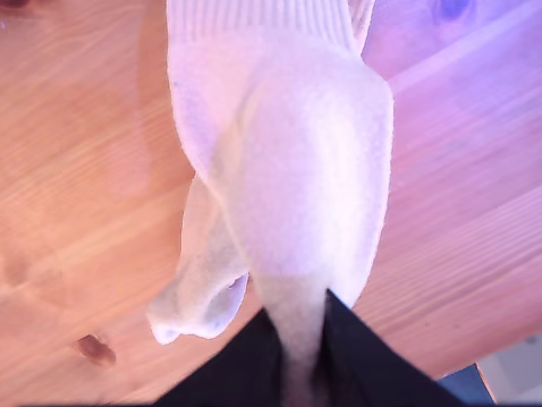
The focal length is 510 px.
1. From the camera, how far is point 522,217, in centimetres? Tell me briefly.
Approximately 28.7 centimeters.
2. For point 127,213 and the plain pale sock seen at 291,143, whose distance to the camera is larger? Tell me briefly.
It's point 127,213.
3. For point 295,118 and point 432,303, which is farther from the camera? Tell me briefly.
Point 432,303 sits farther back.
4. From this vantage point, how far off is point 437,19, in centimetres? Tell me briefly.
Roughly 25.8 centimeters from the viewpoint.
5. What's the z-distance of point 472,371 from the camera, in centimetres? Tell me briefly.
31.7 centimeters or so.
6. What's the depth to point 140,99, in centimetres? Tell me briefly.
27.5 centimeters from the camera.
